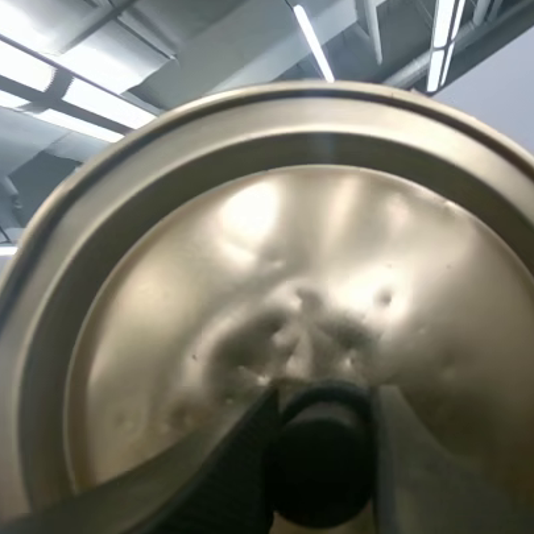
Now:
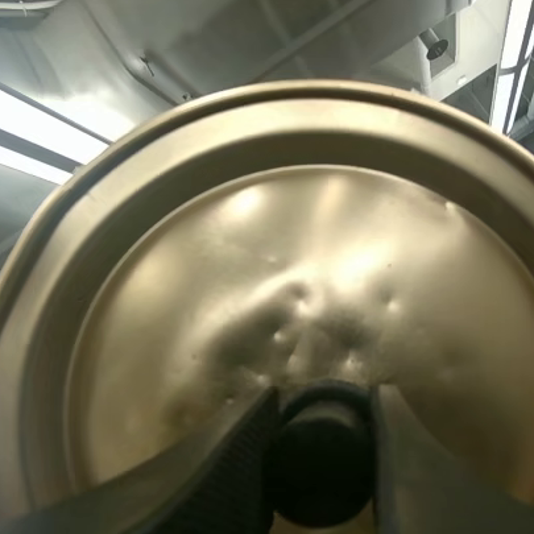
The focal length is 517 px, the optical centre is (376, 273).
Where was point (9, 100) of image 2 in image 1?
out of view
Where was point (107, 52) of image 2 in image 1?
out of view
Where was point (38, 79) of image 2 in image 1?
out of view
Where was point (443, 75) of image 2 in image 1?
out of view
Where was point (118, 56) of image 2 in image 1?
out of view
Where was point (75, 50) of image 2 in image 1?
out of view
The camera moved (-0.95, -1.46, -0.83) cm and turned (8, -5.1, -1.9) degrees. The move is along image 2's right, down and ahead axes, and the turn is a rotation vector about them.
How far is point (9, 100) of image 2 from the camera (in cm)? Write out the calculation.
Match in image 1: out of view, so can't triangulate
Estimated depth ≈ 42.0 cm
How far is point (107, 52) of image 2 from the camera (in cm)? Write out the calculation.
Match in image 1: out of view, so can't triangulate
Estimated depth ≈ 52.1 cm
